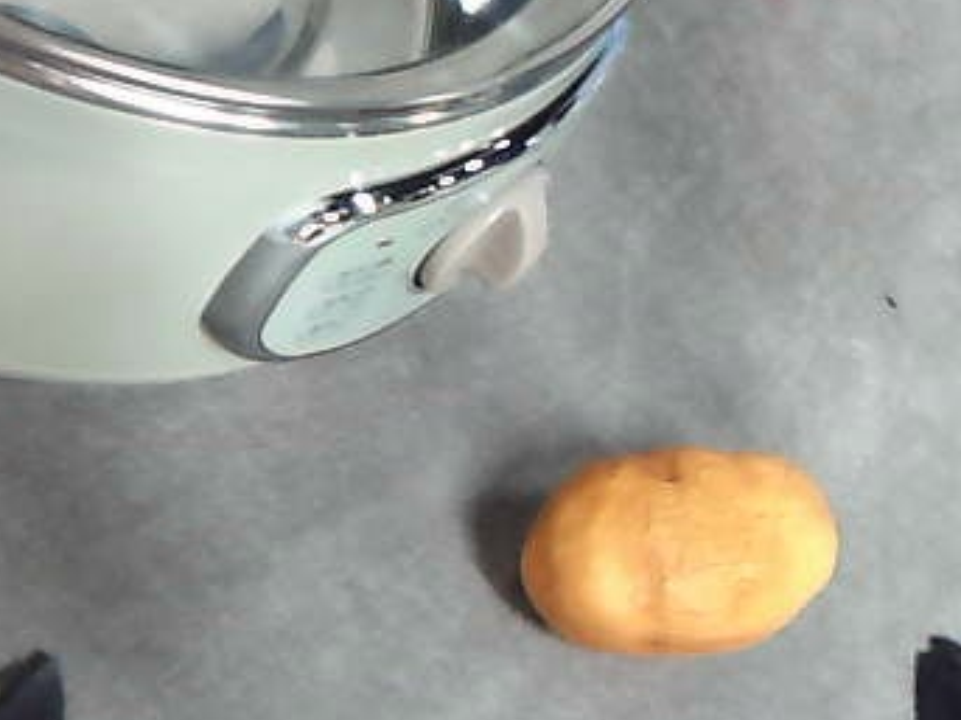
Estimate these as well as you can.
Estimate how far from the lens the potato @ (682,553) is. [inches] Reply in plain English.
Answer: The potato @ (682,553) sits 13.7 inches from the camera.
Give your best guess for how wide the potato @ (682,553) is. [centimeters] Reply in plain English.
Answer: The span of the potato @ (682,553) from edge to edge is 6.0 centimeters.
